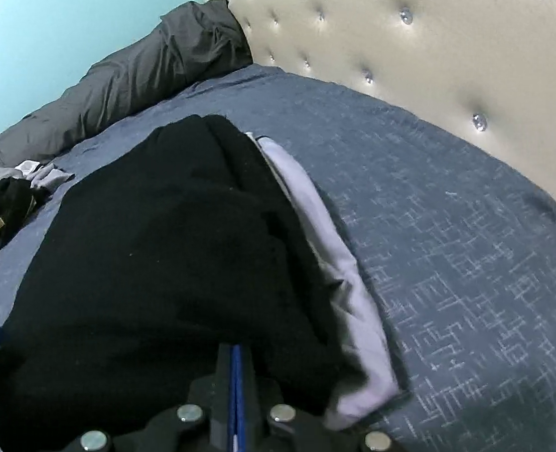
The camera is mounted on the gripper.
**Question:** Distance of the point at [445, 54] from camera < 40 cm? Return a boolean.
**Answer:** True

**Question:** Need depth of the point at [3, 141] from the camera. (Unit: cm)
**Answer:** 78.1 cm.

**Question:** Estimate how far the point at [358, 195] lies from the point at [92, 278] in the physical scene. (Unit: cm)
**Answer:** 21.3 cm.

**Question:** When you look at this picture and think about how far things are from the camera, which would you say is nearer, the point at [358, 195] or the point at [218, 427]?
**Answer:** The point at [218, 427].

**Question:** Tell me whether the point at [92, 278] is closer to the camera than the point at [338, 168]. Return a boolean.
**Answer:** True

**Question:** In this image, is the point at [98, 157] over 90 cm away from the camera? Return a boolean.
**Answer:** False

